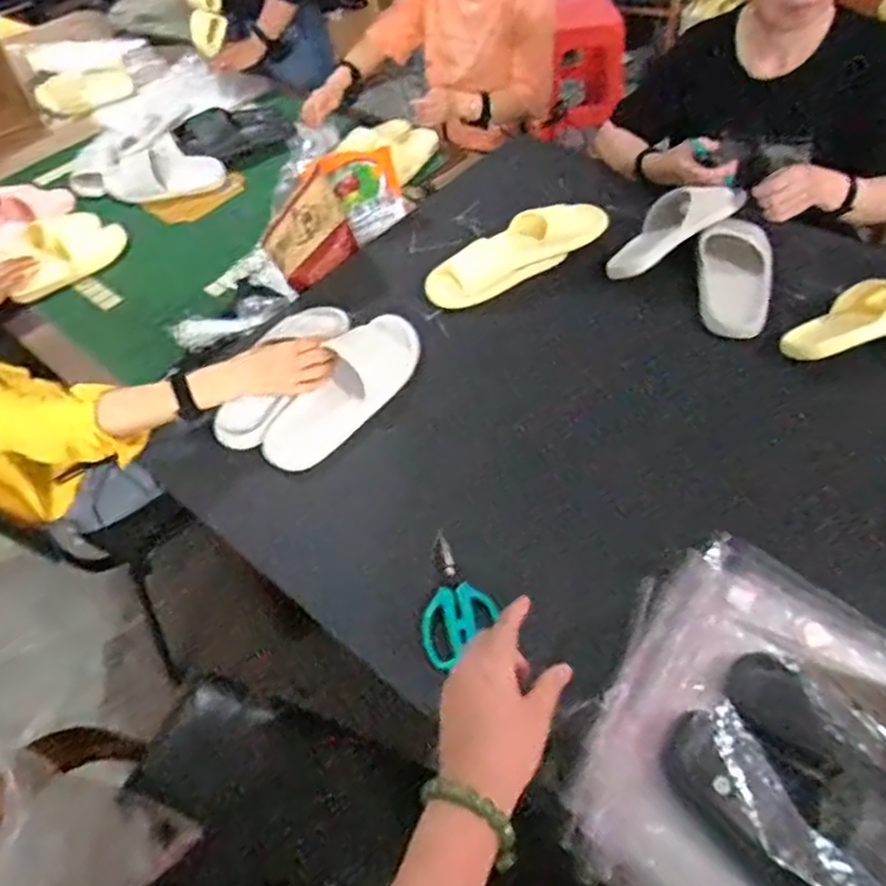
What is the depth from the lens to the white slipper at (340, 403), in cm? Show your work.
Edge pixels: (268, 462), (409, 321)
True span across the line of sight ≈ 28.2 cm
Apparent span = √((409 − 268)² + (462 − 321)²) = 199 px
Focal length ≈ 680 px
Depth = focal length × true span ÷ apparent span = 680 × 28.2 ÷ 199 = 96.4 cm
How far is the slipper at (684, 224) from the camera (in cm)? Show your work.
Edge pixels: (607, 277), (741, 189)
True span across the line of sight ≈ 25.9 cm
Apparent span = √((741 − 607)² + (277 − 189)²) = 160 px
Depth = focal length × true span ÷ apparent span = 680 × 25.9 ÷ 160 = 110.1 cm
